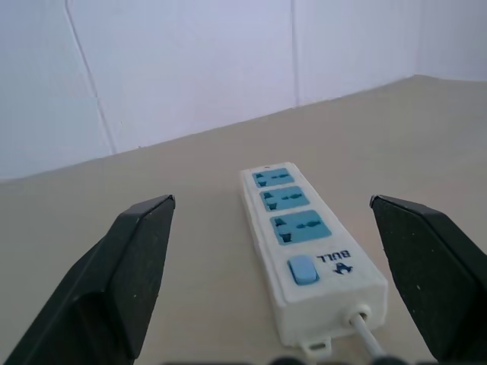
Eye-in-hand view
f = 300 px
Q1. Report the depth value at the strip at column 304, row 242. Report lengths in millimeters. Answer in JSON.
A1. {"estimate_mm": 181}

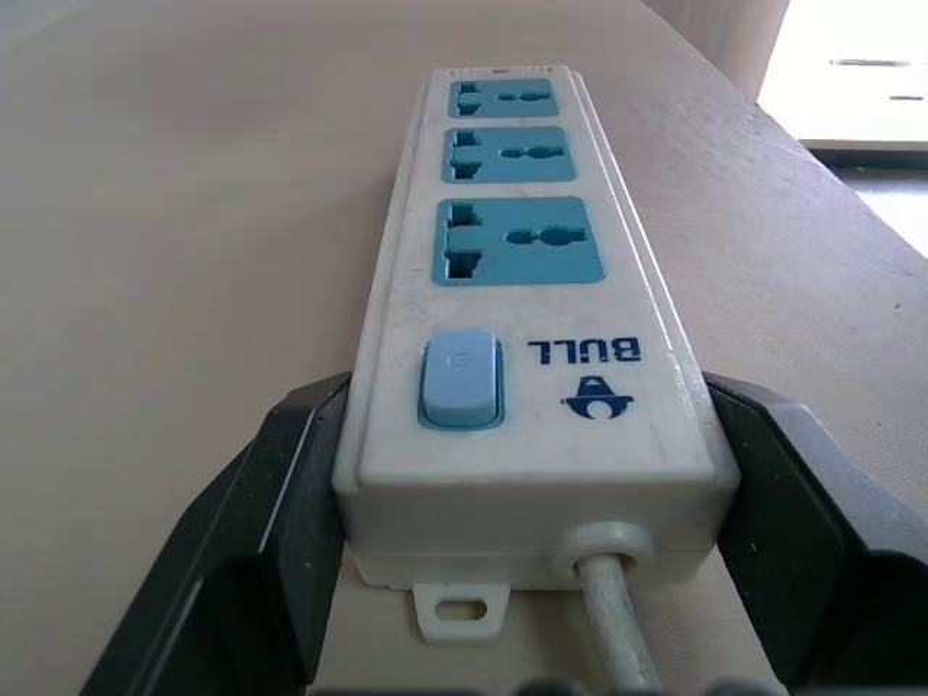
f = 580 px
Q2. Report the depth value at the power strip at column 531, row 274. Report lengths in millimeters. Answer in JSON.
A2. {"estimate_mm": 110}

